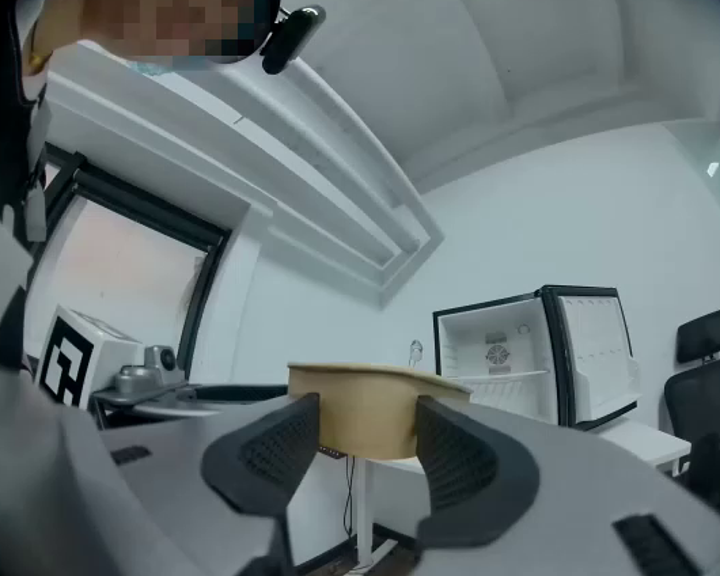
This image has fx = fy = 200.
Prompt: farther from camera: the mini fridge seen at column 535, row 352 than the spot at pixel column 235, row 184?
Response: no

